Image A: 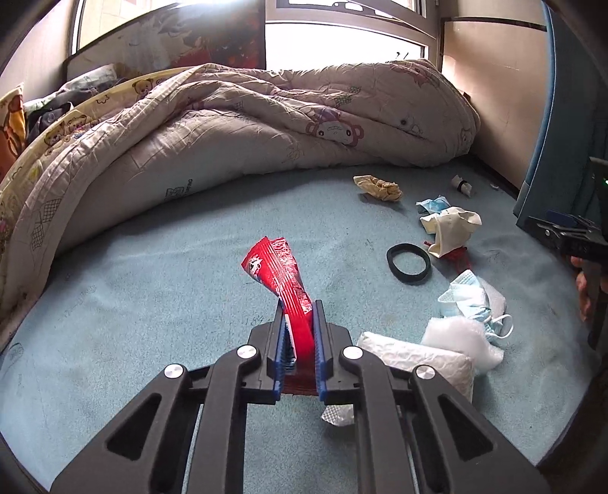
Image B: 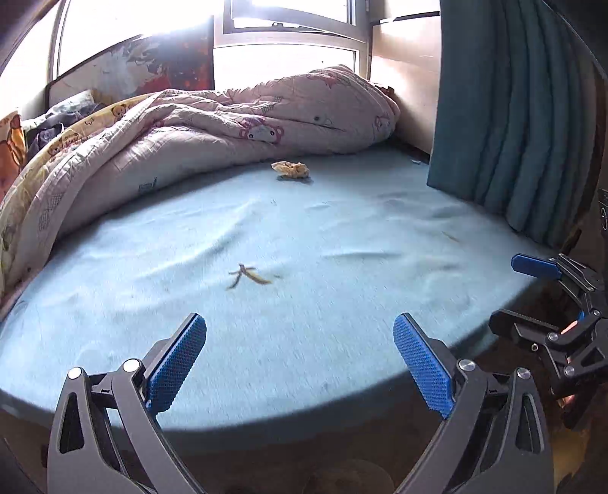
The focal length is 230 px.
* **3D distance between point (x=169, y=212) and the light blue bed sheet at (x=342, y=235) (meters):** 0.289
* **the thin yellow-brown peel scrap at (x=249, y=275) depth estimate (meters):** 0.237
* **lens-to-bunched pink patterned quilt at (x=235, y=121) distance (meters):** 0.482
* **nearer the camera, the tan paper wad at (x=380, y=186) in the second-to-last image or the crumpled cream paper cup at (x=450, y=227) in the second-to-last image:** crumpled cream paper cup
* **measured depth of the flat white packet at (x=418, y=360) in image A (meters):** 0.115
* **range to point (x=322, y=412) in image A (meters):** 0.127
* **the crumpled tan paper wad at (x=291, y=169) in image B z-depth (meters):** 0.444
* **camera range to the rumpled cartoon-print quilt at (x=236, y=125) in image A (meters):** 0.316
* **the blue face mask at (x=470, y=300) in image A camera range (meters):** 0.159
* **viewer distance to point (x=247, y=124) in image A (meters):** 0.325
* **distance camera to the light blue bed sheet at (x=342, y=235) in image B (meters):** 0.296
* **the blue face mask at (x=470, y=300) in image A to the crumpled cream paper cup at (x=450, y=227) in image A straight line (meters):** 0.090
